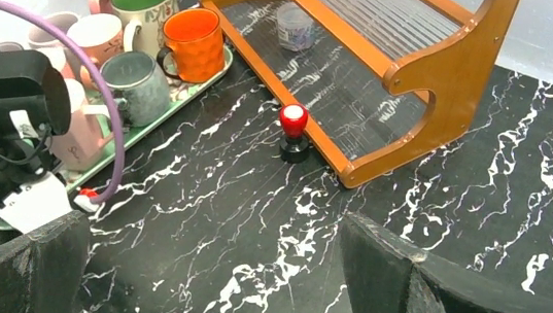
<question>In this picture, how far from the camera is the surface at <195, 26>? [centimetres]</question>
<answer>69.0 centimetres</answer>
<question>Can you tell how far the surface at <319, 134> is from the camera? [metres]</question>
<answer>0.594 metres</answer>
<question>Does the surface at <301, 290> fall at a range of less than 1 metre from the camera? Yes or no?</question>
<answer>Yes</answer>
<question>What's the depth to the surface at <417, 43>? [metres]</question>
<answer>0.507 metres</answer>
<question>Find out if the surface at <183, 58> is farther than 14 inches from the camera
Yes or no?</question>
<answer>Yes</answer>
